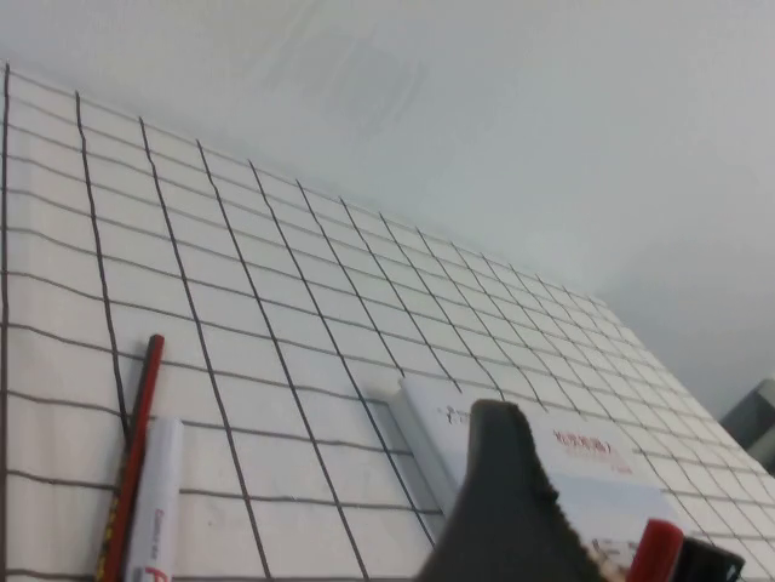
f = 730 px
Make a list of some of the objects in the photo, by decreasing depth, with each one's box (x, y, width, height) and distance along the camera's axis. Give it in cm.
1. white marker: [125, 418, 58, 164], 24.1 cm
2. red pencil: [96, 335, 69, 247], 23.7 cm

